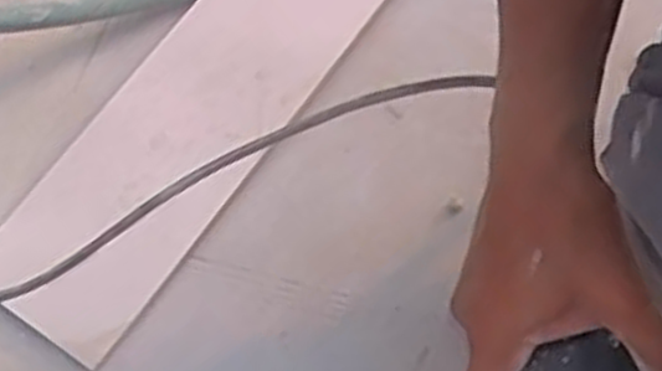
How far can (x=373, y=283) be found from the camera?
618mm

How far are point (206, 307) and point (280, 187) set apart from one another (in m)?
0.10

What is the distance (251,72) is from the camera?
68.7 cm

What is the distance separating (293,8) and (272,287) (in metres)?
0.22

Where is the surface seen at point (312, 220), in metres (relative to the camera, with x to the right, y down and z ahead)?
(-0.013, 0.023, 0.643)

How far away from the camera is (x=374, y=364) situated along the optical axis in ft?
1.95

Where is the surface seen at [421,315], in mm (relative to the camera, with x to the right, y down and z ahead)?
(56, 81, 607)

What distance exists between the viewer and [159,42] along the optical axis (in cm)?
69.3

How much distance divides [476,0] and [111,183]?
312 millimetres

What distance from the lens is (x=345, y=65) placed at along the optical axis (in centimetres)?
70.4

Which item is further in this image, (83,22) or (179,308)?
(83,22)

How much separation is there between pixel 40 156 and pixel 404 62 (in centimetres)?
27.3

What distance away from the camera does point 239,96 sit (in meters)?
0.68

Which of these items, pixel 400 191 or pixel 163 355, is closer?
pixel 163 355

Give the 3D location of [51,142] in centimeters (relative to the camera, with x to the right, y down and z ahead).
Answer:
(-19.2, -3.0, 65.3)

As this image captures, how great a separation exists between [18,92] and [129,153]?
0.10 metres

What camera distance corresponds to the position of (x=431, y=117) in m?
0.67

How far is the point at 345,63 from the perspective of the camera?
27.73 inches

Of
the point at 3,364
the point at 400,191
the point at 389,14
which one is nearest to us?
the point at 3,364

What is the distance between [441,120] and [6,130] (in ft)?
0.98

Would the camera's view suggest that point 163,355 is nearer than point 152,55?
Yes

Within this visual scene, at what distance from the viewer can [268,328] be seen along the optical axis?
23.80 inches

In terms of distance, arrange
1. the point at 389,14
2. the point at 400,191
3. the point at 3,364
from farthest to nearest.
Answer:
1. the point at 389,14
2. the point at 400,191
3. the point at 3,364
